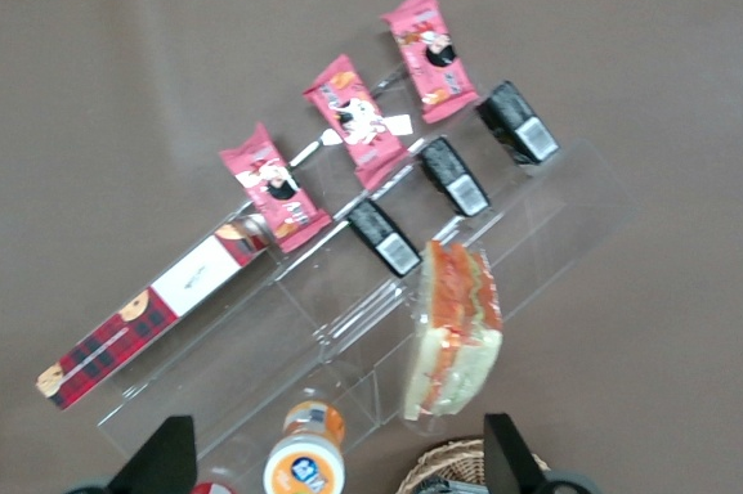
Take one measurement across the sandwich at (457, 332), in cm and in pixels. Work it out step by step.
Actual span ≈ 13.3 cm
Opposite edges: (447, 414), (469, 250)
Span in pixels = √((469 - 447)² + (414 - 250)²) = 165 px
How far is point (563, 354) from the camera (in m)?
0.574
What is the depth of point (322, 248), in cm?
55.7
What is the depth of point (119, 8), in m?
0.537
